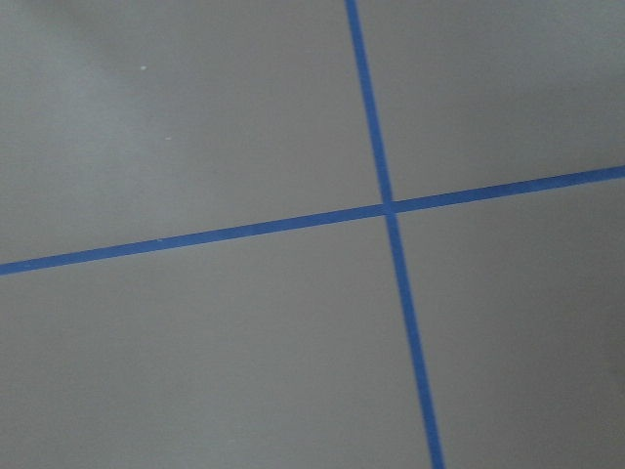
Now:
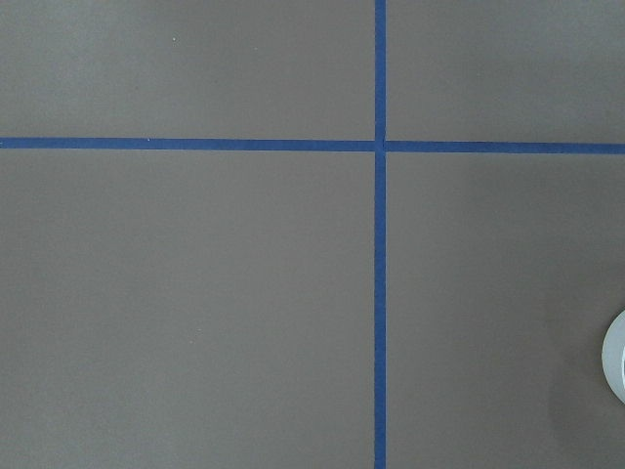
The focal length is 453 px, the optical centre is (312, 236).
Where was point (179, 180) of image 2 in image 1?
[193, 276]
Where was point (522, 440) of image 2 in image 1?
out of view
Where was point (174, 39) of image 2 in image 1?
[170, 139]
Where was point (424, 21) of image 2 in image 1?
[413, 73]
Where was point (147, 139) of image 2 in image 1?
[158, 240]
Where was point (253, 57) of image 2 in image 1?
[248, 141]
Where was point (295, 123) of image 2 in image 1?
[299, 200]
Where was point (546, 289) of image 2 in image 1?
[600, 333]
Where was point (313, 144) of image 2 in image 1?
[321, 217]
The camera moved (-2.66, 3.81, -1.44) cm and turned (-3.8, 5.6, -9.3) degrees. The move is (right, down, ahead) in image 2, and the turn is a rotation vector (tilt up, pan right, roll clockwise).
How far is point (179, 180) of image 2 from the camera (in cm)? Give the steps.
In image 1: (193, 276)
Lens distortion: small
Corrected for the turn = (193, 276) rotated by (3.8, -5.6, 9.3) degrees = (142, 223)
Disparity in y = 223 - 180 = 43 px
Pixels from centre = 223 - 236 = -13 px
Depth = (focal length × move down - pixels from centre × move ahead) / disparity = (453 × 3.81 - (-13) × (-1.44)) / 43 = (1725.93 - 18.72) / 43 = 1707.21 / 43 = 39.7 cm
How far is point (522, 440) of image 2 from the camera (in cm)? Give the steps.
In image 1: out of view, so can't triangulate
Depth by eye ≈ 39.1 cm
